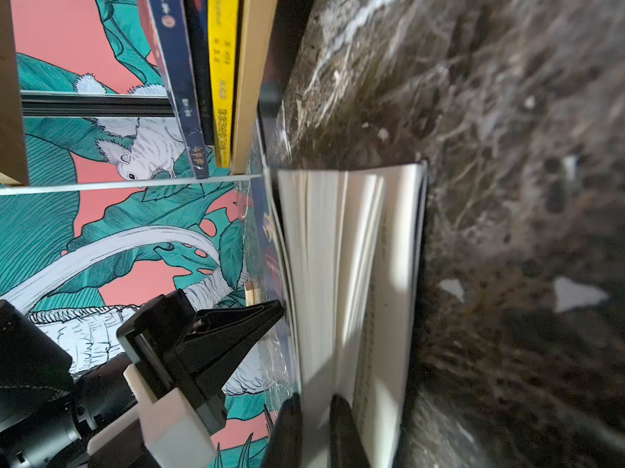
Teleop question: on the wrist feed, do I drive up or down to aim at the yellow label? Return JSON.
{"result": "up"}
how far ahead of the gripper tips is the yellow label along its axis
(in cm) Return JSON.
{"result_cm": 9.4}
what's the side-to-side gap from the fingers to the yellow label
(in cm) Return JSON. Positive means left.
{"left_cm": 4.4}
